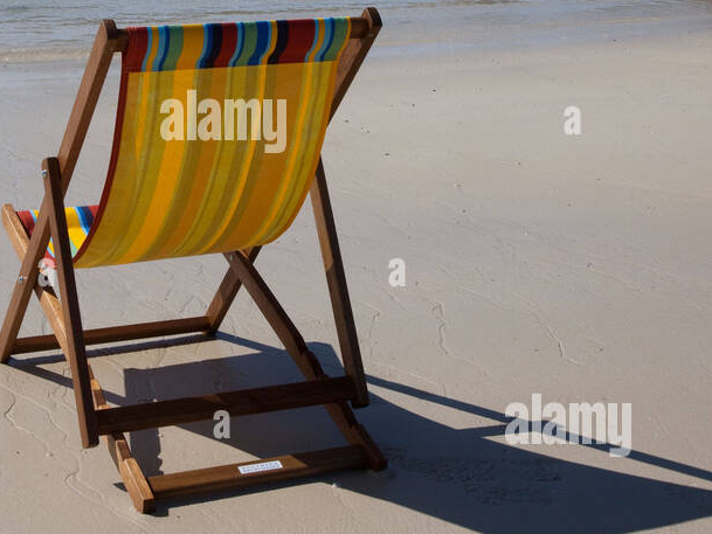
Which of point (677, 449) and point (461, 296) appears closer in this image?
point (677, 449)

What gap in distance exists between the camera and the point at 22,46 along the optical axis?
947cm

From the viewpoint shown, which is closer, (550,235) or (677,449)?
(677,449)

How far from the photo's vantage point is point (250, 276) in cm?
421

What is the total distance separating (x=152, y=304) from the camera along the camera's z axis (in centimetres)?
493

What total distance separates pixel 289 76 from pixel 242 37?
0.78ft

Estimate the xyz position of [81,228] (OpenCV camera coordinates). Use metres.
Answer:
(-0.91, -0.12, 3.98)

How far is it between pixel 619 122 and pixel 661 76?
143cm

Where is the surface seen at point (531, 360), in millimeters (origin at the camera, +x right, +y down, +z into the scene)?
(630, 336, 4581)

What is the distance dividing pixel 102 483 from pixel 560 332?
1945mm

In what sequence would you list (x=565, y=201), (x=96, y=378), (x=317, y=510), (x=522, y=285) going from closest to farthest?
1. (x=317, y=510)
2. (x=96, y=378)
3. (x=522, y=285)
4. (x=565, y=201)

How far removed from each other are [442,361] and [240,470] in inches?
44.3

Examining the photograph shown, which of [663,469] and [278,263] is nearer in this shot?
[663,469]

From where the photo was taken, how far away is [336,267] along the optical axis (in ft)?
12.8

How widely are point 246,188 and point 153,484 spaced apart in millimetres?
911

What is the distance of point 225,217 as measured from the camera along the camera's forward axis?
3.73 m

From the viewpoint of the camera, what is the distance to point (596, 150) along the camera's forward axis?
698 cm

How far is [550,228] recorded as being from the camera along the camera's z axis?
19.0ft

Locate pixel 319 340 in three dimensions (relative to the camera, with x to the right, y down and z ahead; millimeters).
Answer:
(-142, 282, 4753)

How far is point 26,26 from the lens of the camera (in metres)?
10.3

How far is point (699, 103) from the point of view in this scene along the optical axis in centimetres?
802

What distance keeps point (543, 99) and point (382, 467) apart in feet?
15.3

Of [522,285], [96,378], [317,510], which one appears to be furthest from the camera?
[522,285]
